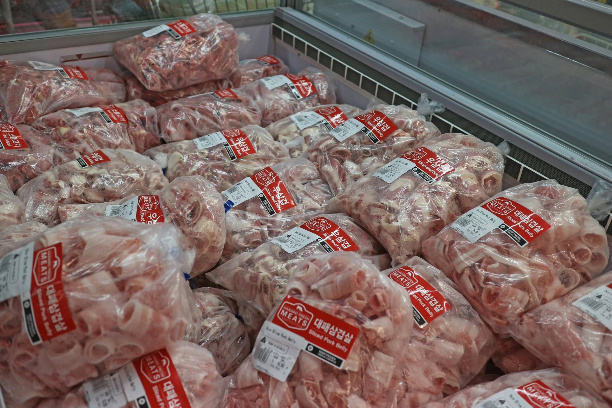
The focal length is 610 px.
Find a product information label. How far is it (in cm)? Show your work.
Location: (301, 338)
Opposite edges: (254, 349), (358, 328)
Size in pixels = √((358 − 254)² + (349 − 328)²) = 106 px
Actual size ≈ 14.5 cm
Depth = focal length × actual size ÷ size in pixels = 610 × 14.5 ÷ 106 = 83.4 cm
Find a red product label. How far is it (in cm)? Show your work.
Location: (48, 297)
Opposite edges: (46, 340), (48, 247)
Size in pixels = √((48 − 46)² + (340 − 247)²) = 93 px
Actual size ≈ 11.8 cm
Depth = focal length × actual size ÷ size in pixels = 610 × 11.8 ÷ 93 = 77.4 cm
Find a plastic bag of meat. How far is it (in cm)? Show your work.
Location: (287, 256)
Opposite edges: (223, 286), (359, 227)
Size in pixels = √((359 − 223)² + (286 − 227)²) = 148 px
Actual size ≈ 25.6 cm
Depth = focal length × actual size ÷ size in pixels = 610 × 25.6 ÷ 148 = 105.5 cm
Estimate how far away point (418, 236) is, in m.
1.081
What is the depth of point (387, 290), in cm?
84.8
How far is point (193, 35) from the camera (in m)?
1.458
